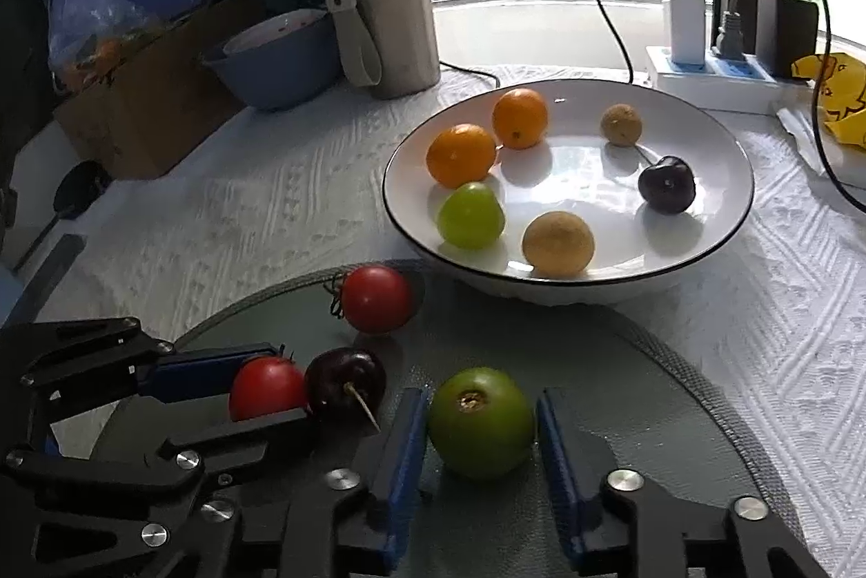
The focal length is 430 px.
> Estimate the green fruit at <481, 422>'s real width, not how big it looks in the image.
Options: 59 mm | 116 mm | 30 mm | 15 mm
30 mm
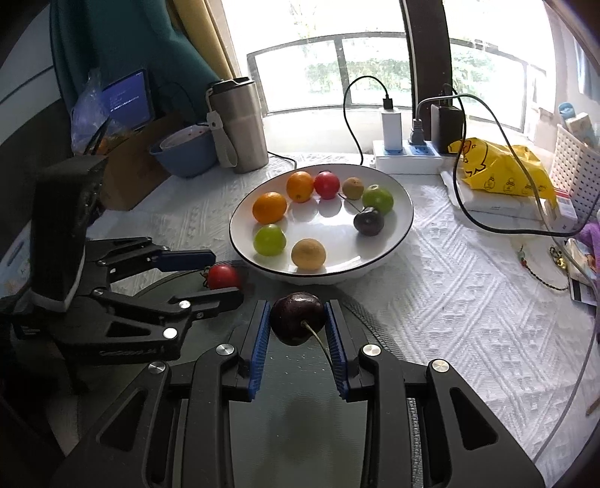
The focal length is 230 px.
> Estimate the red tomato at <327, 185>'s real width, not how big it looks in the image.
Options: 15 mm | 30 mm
30 mm
